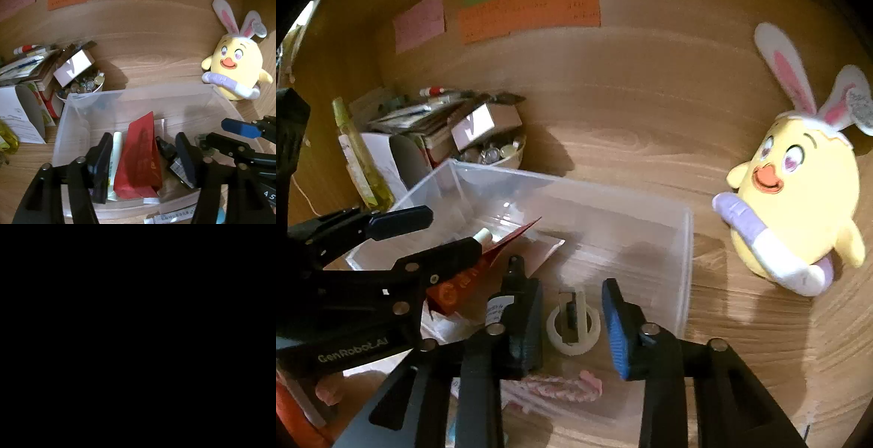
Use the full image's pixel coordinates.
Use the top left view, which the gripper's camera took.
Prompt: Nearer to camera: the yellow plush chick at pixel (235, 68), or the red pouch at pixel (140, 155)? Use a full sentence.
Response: Out of the yellow plush chick at pixel (235, 68) and the red pouch at pixel (140, 155), closest to the camera is the red pouch.

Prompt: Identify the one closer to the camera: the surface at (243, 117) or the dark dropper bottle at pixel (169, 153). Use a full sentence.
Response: From the camera's viewpoint, the closer of the surface at (243, 117) and the dark dropper bottle at pixel (169, 153) is the dark dropper bottle at pixel (169, 153).

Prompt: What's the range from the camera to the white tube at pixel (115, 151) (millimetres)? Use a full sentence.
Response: The camera sees the white tube at pixel (115, 151) at a depth of 175mm.

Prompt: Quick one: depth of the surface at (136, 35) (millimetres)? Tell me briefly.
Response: The surface at (136, 35) sits 244mm from the camera.

